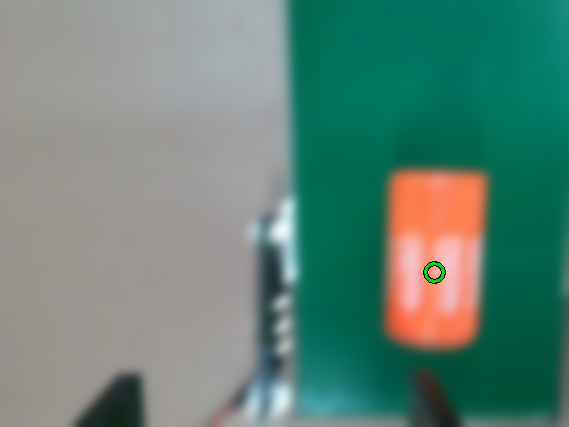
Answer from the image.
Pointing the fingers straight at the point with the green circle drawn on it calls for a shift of 69 millimetres to the right and 30 millimetres up.
